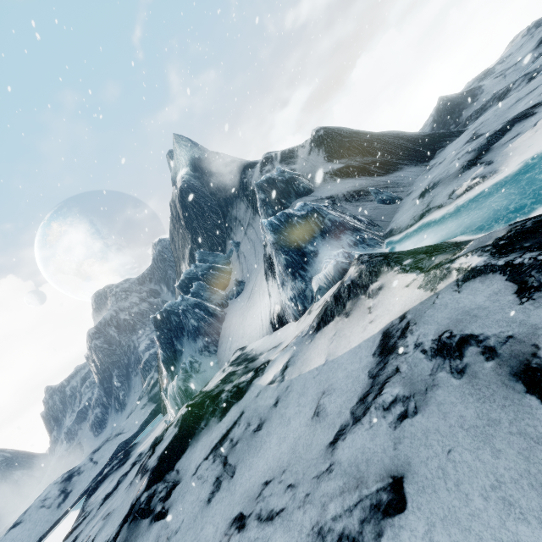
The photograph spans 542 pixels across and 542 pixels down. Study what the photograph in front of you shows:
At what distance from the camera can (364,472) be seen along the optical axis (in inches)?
141

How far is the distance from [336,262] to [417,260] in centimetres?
555

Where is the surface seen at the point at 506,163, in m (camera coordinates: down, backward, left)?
(-4.03, -10.12, -8.81)

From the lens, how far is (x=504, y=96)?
22.4m

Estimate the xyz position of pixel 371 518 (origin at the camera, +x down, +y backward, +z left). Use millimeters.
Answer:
(2808, -3072, -1138)

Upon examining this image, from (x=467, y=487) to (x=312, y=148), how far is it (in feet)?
101

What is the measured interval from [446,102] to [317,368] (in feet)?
130

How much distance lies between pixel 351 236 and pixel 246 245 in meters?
18.1

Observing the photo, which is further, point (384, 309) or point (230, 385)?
point (230, 385)

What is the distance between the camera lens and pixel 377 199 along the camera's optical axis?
19.6m

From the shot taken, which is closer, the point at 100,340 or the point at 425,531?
the point at 425,531

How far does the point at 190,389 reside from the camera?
18875mm

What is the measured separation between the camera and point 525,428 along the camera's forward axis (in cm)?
264

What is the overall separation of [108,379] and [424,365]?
71016 mm

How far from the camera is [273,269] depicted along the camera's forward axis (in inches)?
759

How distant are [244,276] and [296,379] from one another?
20.4 m

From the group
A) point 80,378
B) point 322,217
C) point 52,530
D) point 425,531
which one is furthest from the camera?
point 80,378

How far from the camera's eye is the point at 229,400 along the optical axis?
33.4ft

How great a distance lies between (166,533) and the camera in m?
6.48

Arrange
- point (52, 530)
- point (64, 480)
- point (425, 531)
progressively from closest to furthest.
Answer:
point (425, 531) → point (52, 530) → point (64, 480)

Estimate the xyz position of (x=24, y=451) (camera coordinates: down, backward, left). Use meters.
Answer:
(50.29, -75.38, 68.43)

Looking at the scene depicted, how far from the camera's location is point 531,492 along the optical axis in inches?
90.7

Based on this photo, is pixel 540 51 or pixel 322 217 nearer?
pixel 322 217
